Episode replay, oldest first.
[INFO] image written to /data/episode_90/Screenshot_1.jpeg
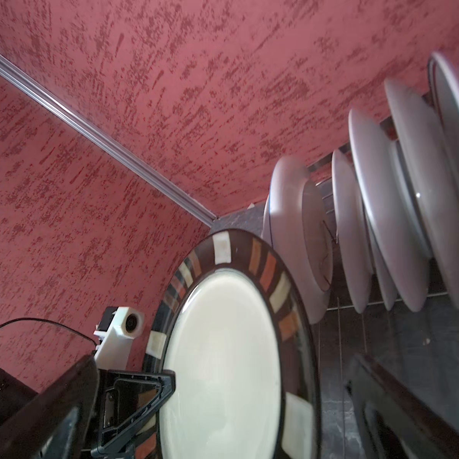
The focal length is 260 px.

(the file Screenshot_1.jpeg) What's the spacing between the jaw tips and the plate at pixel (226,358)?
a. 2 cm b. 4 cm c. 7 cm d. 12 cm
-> d.
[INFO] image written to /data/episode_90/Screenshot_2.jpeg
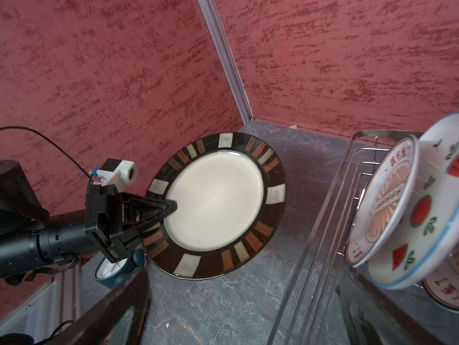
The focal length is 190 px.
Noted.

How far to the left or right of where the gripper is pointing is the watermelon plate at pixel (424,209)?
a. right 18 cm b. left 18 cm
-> a.
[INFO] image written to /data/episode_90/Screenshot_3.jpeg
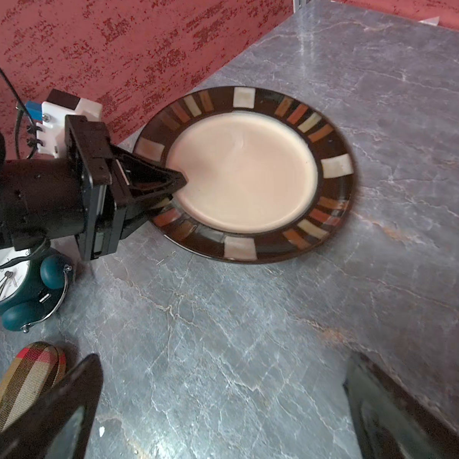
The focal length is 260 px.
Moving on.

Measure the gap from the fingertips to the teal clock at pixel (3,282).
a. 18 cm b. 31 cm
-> b.
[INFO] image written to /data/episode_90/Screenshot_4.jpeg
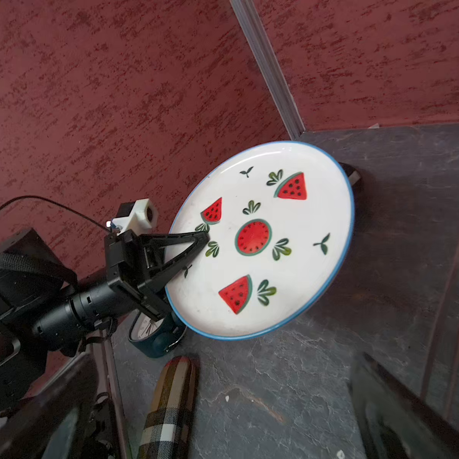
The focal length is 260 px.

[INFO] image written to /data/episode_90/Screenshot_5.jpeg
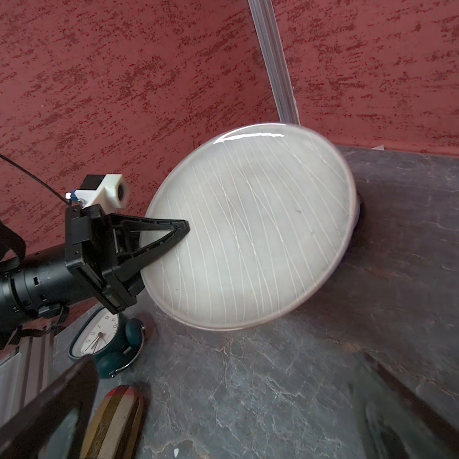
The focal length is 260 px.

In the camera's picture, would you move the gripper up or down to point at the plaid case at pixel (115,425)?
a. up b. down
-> b.
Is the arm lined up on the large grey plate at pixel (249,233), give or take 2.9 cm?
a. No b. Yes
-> a.
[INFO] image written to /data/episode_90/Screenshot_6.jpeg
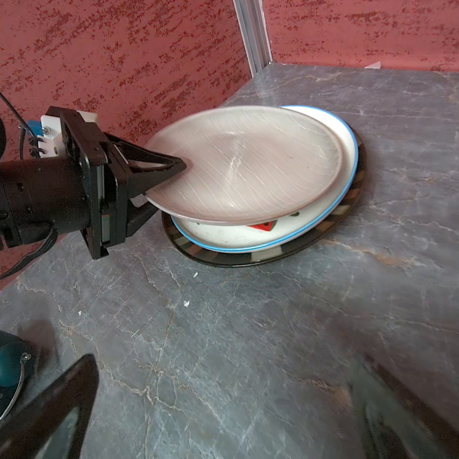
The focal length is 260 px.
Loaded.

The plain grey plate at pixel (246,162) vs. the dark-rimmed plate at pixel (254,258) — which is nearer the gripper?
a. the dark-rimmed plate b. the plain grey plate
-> a.
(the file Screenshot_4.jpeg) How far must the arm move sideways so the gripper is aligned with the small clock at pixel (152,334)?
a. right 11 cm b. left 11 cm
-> b.
